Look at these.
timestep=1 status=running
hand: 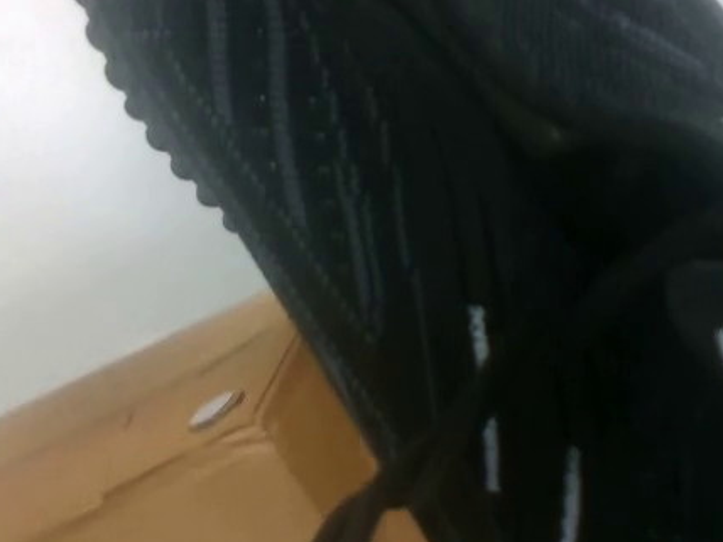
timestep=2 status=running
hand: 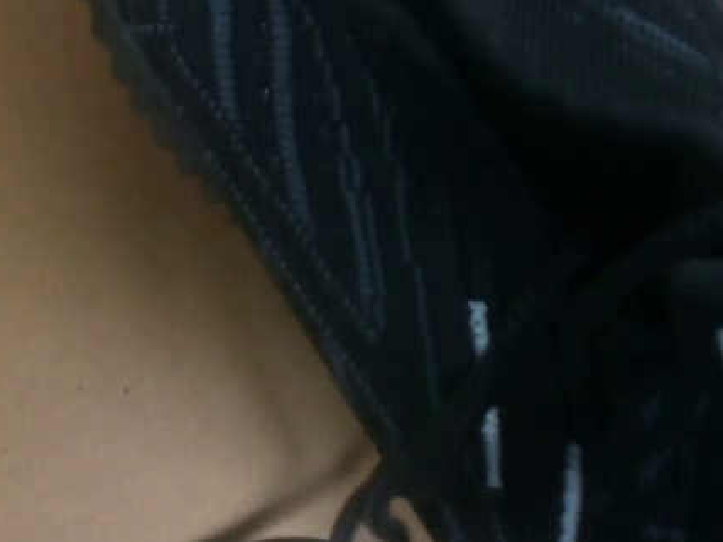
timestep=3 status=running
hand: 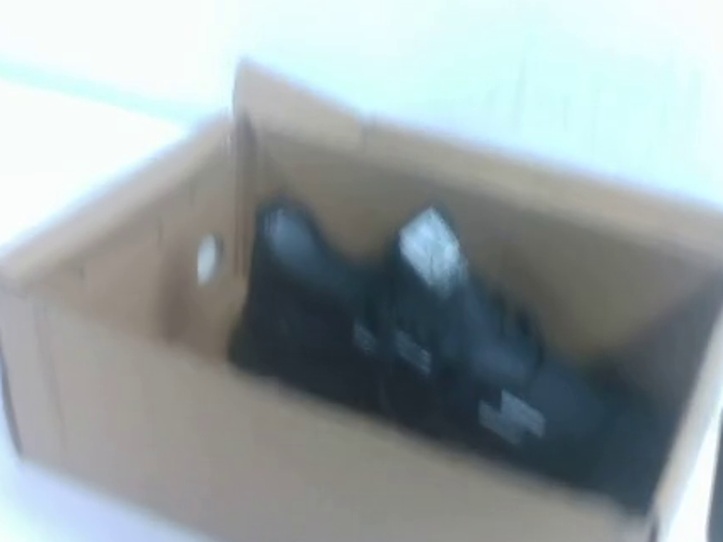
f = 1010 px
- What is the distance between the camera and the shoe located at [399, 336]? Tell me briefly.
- Around 48.6 cm.
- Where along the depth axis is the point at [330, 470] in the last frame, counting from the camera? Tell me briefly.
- Maybe 40.4 cm.
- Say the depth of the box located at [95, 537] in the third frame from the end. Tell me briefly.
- Roughly 45.8 cm.
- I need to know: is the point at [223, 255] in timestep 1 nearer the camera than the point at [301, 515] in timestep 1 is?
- no
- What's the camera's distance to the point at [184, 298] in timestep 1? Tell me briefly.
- 54.6 cm or so.
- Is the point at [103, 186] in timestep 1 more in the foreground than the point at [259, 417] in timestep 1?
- no
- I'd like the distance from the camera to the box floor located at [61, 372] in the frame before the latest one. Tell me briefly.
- Around 23.0 cm.
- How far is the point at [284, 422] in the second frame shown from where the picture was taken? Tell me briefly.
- Its depth is about 23.6 cm.
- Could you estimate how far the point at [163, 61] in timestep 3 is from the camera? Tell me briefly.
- About 85.2 cm.
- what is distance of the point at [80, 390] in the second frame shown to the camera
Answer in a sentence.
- The point at [80, 390] in the second frame shown sits about 23.0 cm away.
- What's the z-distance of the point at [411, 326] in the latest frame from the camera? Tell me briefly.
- I'd estimate 48.2 cm.
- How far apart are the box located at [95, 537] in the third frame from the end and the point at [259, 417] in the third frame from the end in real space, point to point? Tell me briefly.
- About 9.1 cm.
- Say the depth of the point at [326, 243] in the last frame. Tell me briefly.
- That's 50.8 cm.
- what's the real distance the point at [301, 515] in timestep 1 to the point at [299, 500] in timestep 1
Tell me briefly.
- I'd say 0.8 cm.
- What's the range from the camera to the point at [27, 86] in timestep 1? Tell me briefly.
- Estimated at 59.7 cm.
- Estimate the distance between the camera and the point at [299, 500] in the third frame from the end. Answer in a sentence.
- The point at [299, 500] in the third frame from the end sits about 49.4 cm away.
